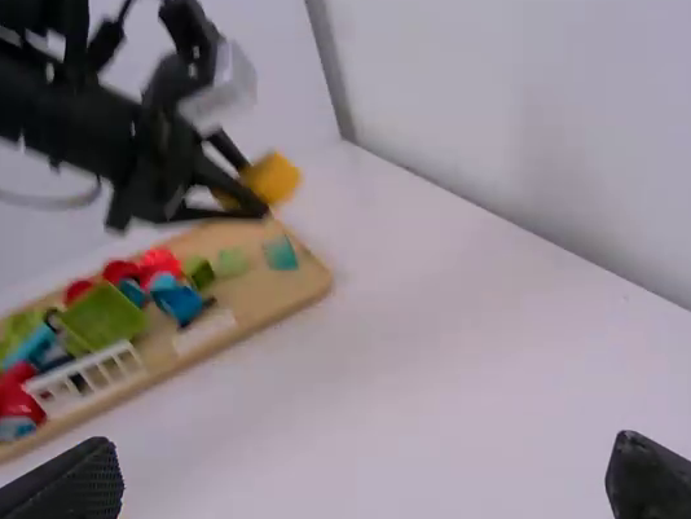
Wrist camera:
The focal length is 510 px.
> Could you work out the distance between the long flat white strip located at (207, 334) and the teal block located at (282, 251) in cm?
approximately 13.1 centimeters
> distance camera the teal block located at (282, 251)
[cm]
approximately 58.7 centimeters
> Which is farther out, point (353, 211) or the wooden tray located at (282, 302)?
point (353, 211)
